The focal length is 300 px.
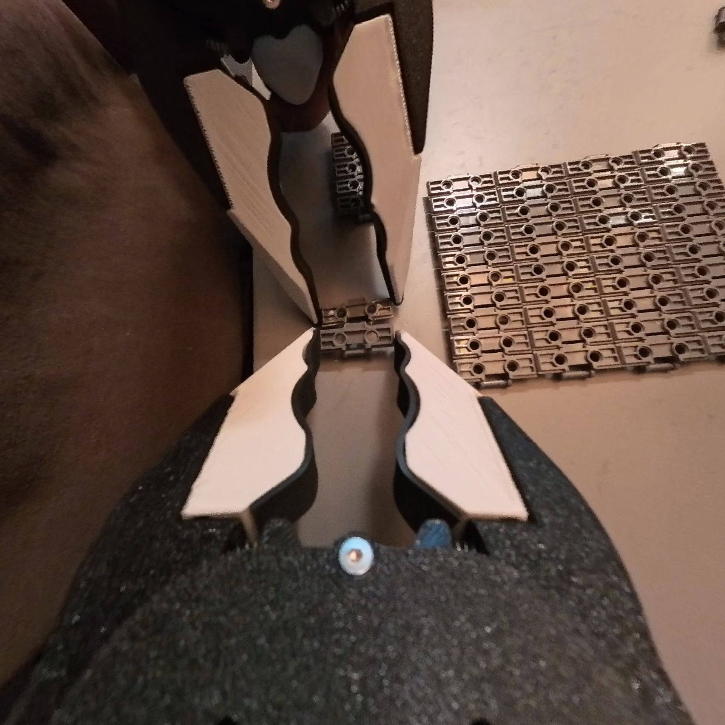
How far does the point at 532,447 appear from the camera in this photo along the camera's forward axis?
0.253ft

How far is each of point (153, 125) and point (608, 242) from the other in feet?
0.858

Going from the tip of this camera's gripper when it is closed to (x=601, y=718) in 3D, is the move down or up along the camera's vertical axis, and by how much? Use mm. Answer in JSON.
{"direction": "down", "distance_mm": 58}

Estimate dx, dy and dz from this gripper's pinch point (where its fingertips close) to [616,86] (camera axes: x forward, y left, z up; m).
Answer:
(0.038, -0.160, 0.159)

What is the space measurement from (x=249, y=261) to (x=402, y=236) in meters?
0.099

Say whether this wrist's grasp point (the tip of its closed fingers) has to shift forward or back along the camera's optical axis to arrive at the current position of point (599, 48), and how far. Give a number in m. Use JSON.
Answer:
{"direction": "forward", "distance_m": 0.046}

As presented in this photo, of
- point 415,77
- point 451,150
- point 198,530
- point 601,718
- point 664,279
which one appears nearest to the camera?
point 601,718

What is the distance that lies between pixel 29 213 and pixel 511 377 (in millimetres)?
217

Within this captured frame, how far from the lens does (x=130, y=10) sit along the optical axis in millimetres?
94

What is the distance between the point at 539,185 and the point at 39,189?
0.239 meters

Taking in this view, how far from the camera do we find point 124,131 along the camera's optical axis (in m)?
0.163

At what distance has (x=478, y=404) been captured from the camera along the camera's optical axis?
0.298 feet

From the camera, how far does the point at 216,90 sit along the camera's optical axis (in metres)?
0.104

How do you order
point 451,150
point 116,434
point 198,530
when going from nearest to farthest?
point 198,530
point 116,434
point 451,150

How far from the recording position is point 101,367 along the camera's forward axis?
0.131 metres

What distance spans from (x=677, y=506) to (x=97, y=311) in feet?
0.883

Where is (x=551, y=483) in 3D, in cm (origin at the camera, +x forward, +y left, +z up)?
(6.8, -4.3, -2.7)

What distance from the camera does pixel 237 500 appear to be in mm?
64

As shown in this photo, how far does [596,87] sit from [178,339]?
29.2cm

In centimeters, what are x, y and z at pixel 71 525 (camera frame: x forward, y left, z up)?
(11.6, 11.1, -6.2)

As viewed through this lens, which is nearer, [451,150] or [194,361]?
[194,361]

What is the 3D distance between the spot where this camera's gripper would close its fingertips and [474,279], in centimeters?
6.7

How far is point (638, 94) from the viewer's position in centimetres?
18.8

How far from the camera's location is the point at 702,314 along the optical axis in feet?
0.483

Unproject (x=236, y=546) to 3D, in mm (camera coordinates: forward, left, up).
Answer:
(59, 24, -36)

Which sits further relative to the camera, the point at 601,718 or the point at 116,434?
the point at 116,434

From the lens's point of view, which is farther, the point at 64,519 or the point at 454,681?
the point at 64,519
